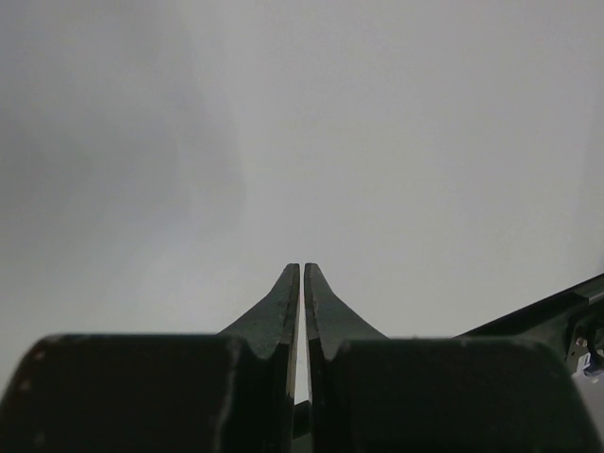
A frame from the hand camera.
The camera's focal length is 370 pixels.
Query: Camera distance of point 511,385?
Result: Roughly 3.2 centimetres from the viewpoint.
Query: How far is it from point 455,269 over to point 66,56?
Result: That's roughly 31.0 centimetres.
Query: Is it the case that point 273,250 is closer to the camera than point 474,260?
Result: Yes.
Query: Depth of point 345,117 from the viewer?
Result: Looks like 23.2 centimetres.
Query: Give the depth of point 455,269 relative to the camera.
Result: Approximately 32.4 centimetres.
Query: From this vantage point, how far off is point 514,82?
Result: That's 27.9 centimetres.
